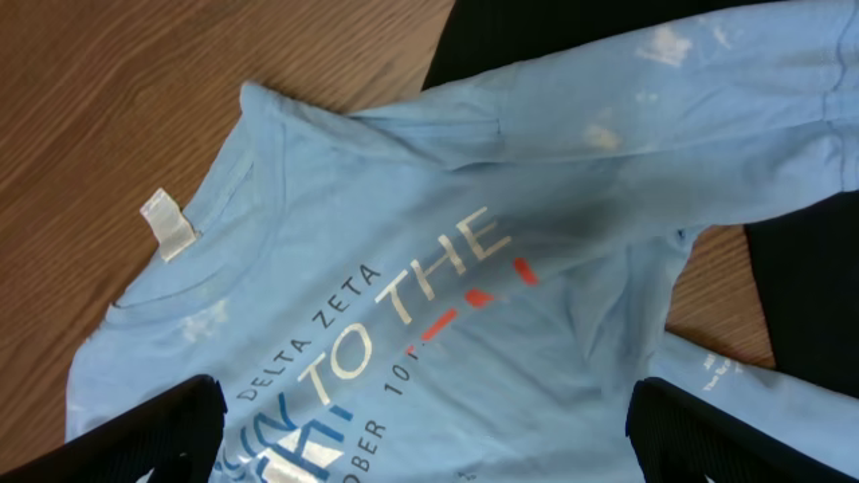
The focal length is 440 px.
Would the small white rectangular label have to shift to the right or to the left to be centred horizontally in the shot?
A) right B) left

A

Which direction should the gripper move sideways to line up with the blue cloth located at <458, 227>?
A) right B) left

A

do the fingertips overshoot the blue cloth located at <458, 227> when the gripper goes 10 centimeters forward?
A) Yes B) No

B

